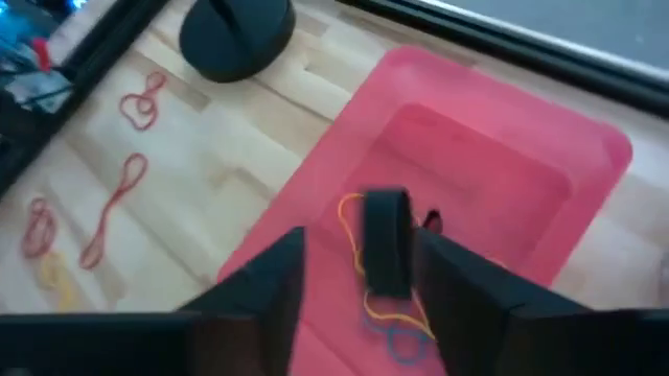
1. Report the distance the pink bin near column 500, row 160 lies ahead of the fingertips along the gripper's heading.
0.191 m
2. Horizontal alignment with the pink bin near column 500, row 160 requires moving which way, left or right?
right
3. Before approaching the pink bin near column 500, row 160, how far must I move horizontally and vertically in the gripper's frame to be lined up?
right: 0.136 m and down: 0.026 m
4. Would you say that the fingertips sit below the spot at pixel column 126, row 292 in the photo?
no
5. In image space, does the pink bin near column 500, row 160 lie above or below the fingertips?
above
